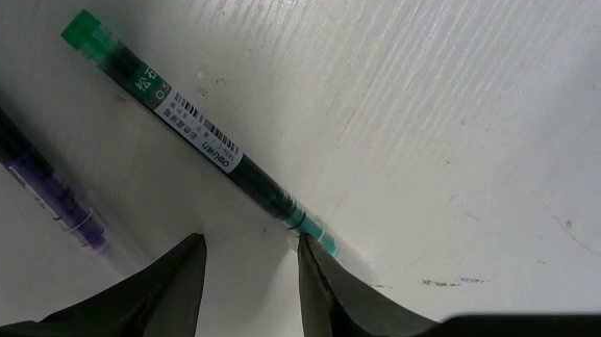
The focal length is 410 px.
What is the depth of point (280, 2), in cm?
11.4
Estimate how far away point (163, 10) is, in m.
0.109
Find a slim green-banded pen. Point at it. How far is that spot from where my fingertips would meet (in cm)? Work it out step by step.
Where the fingertips would meet: at (250, 242), depth ≈ 14.9 cm
Slim green-banded pen: at (85, 34), depth ≈ 10.5 cm
Forward = object depth - fingertip depth = 10.5 - 14.9 = -4.4 cm
Right of the fingertips ≈ -4.1 cm
Down from the fingertips ≈ -5.8 cm
Straight-line distance = √(forward² + right² + down²) = √((-4.4)² + (-4.1)² + (-5.8)²) = 8.4 cm
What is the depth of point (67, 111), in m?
0.116
